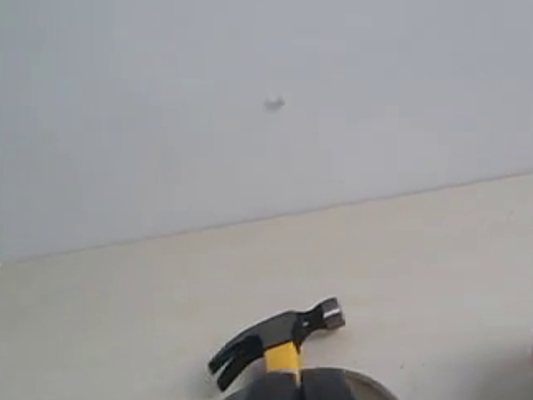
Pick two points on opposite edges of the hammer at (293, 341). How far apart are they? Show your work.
Real span ≈ 10.7 cm
Opposite edges: (209, 369), (342, 325)
Span in the image = √((342 - 209)² + (369 - 325)²) = 140 px
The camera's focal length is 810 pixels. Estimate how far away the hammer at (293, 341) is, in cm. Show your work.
Distance = focal length · real span / span in the image = 810 · 10.7 / 140 = 61.9 cm
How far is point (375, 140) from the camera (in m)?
0.744
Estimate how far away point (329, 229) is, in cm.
77.1
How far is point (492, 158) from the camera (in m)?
0.713
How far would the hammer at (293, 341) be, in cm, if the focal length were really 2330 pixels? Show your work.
Distance = focal length · real span / span in the image = 2330 · 10.7 / 140 = 178.1 cm
